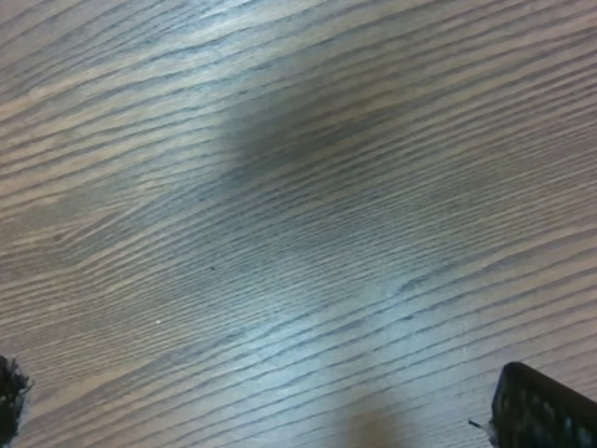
Q1. What distance separates point [323, 133] from the camera? Roughly is fine.
A1. around 24 cm

Q2. Okay, point [14, 155] versus point [560, 373]: which one's closer to the camera?
A2. point [14, 155]

Q3. Tell me the distance from the camera to point [5, 142]. Roughly is fine.
A3. around 24 cm

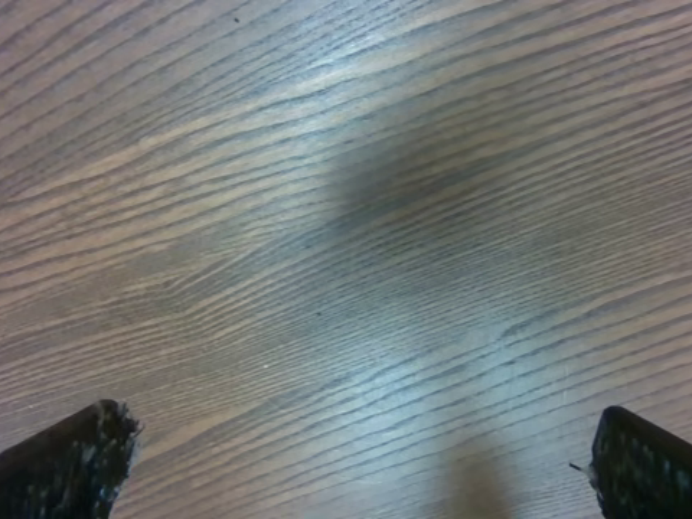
Q4. What distance separates point [499, 495] from the camera? Roughly is fine.
A4. around 30 cm

Q5. Tell me the distance from the camera to point [586, 423]. Roughly is fine.
A5. around 28 cm

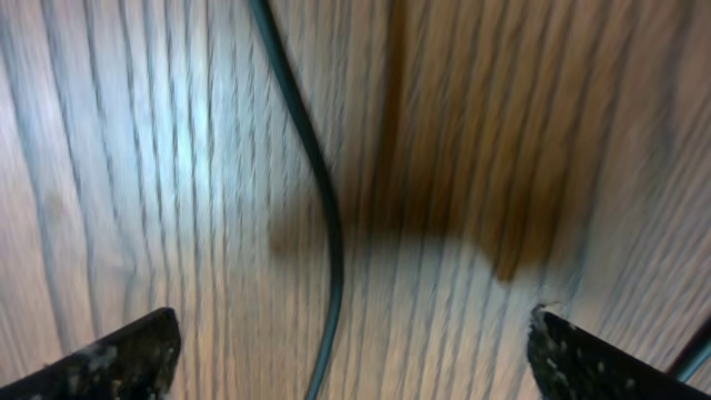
Q6. What distance separates point [383, 51] from the camera? Roughly is fine.
A6. around 9 cm

Q7. Tell me the distance from the camera to point [439, 22]. Roughly is fine.
A7. around 9 cm

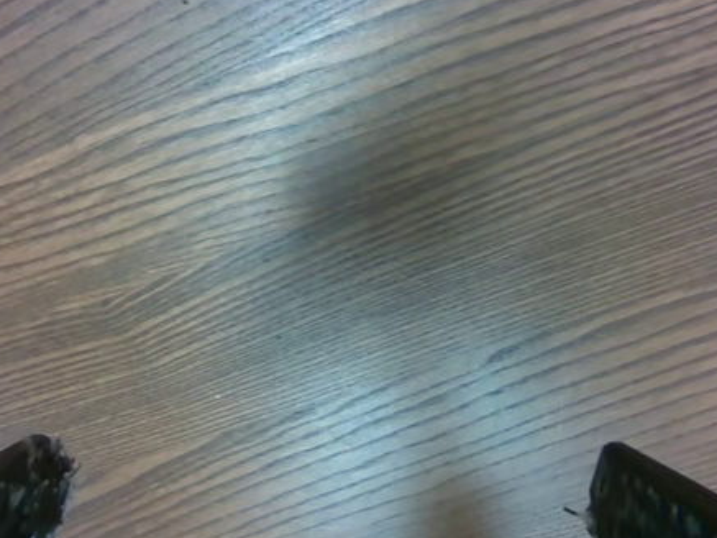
Q8. What distance separates point [509, 150] from the camera? Roughly is fine.
A8. around 24 cm

Q9. Tell me the distance from the camera to point [691, 50]. Roughly is fine.
A9. around 22 cm

